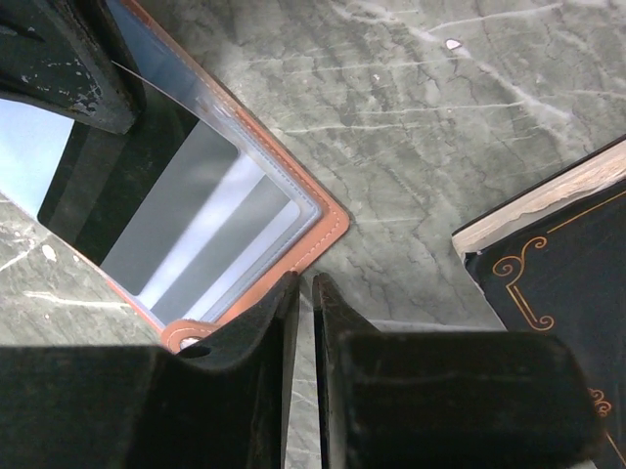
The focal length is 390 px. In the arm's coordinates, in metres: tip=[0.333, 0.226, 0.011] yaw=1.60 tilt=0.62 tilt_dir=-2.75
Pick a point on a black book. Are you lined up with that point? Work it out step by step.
Black book: pixel (567, 283)
Spot straight below the gripper: (312, 274)
Error right in the picture: about 0.083 m
Error up in the picture: about 0.013 m (as if seen from straight overhead; perspective puts the point's pixel below the landing spot)
Picture right, in the arm's axes = (cos(yaw), sin(yaw)) = (cos(1.60), sin(1.60)) = (-0.029, 1.000)
Picture up, in the arm's axes = (-sin(yaw), cos(yaw)) = (-1.000, -0.029)
Move = error right * picture right + error up * picture up = 0.083 * (-0.029, 1.000) + 0.013 * (-1.000, -0.029) = (-0.015, 0.083) m
Target = tip + move = (0.333, 0.226) + (-0.015, 0.083) = (0.318, 0.309) m
Distance to move = sqrt((-0.015)^2 + 0.083^2) = 0.084 m
Lined up (within 0.02 m)? 0.084 >= 0.02, so no
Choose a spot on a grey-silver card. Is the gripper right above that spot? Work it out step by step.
Grey-silver card: pixel (186, 210)
Spot straight below the gripper: (312, 274)
Error right in the picture: about -0.050 m
Error up in the picture: about 0.023 m
Picture right, in the arm's axes = (cos(yaw), sin(yaw)) = (cos(1.60), sin(1.60)) = (-0.029, 1.000)
Picture up, in the arm's axes = (-sin(yaw), cos(yaw)) = (-1.000, -0.029)
Move = error right * picture right + error up * picture up = -0.050 * (-0.029, 1.000) + 0.023 * (-1.000, -0.029) = (-0.022, -0.051) m
Target = tip + move = (0.333, 0.226) + (-0.022, -0.051) = (0.311, 0.175) m
Distance to move = sqrt((-0.022)^2 + (-0.051)^2) = 0.056 m
Lined up (within 0.02 m)? 0.056 >= 0.02, so no
